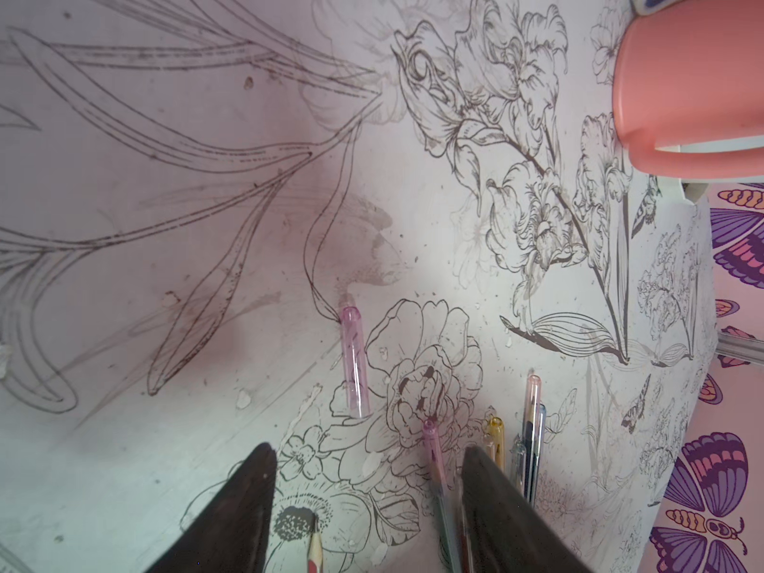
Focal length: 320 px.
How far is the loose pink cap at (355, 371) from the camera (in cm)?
15.6
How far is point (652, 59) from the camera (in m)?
0.228
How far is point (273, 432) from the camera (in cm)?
13.2
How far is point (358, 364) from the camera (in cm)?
15.0
